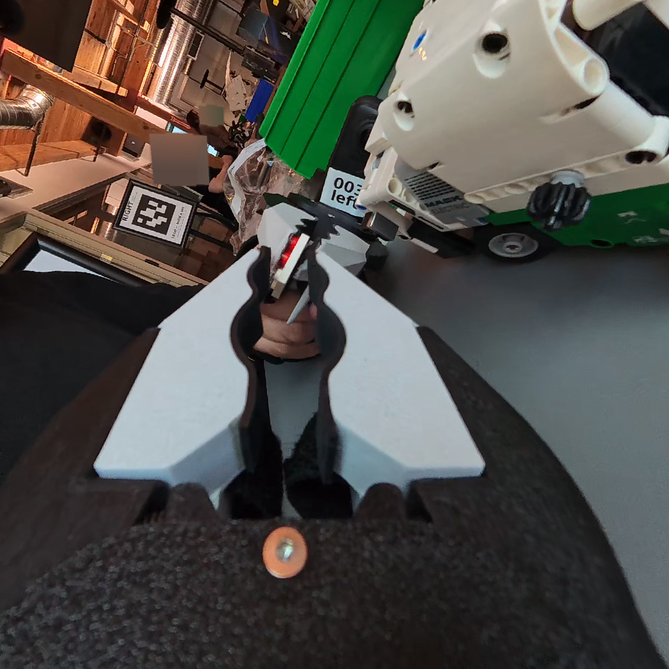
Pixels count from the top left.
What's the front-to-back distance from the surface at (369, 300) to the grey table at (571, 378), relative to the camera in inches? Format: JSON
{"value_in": 1.6}

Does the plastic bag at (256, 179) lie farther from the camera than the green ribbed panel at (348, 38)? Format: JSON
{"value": true}

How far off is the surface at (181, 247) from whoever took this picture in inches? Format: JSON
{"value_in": 61.9}

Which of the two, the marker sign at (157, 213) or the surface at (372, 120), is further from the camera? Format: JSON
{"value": "marker sign at (157, 213)"}

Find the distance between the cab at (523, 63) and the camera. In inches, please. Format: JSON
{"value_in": 3.0}

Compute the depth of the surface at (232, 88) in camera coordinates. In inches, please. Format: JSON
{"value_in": 105.3}

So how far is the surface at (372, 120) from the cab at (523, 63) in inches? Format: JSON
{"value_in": 7.5}

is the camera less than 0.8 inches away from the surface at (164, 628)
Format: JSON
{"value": false}

